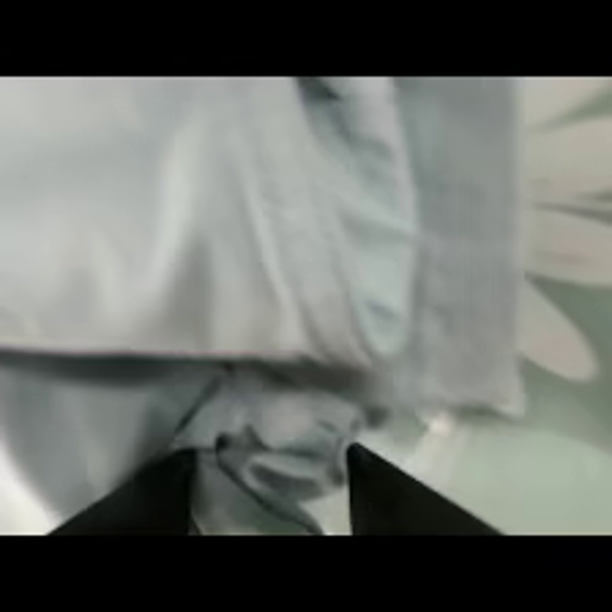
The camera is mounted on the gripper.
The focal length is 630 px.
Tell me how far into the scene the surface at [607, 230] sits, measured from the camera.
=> Approx. 5.2 inches
